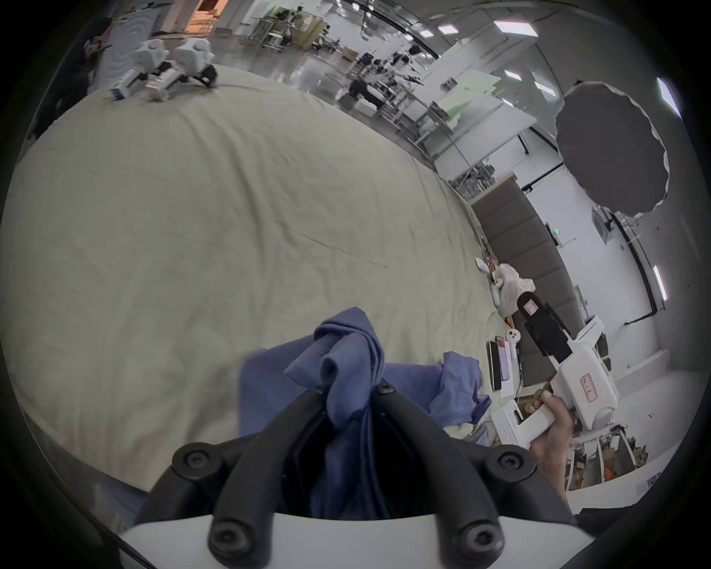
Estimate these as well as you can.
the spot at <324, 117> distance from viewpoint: 0.571 meters.
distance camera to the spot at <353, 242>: 0.381 meters.
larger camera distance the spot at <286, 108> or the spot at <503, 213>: The spot at <503, 213>.
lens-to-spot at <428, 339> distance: 0.400 meters.
